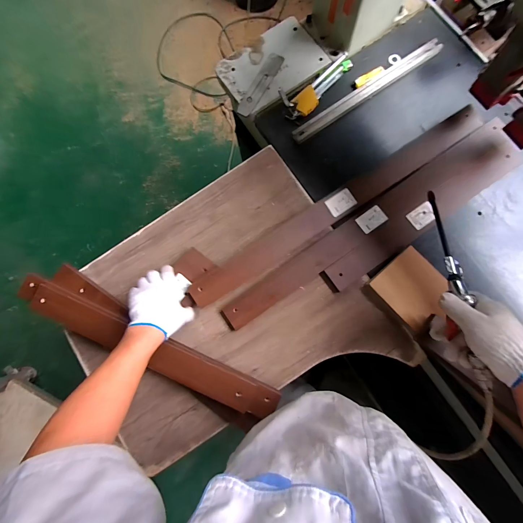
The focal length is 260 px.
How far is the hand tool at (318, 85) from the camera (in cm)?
61.3
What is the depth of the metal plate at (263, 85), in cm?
65.0
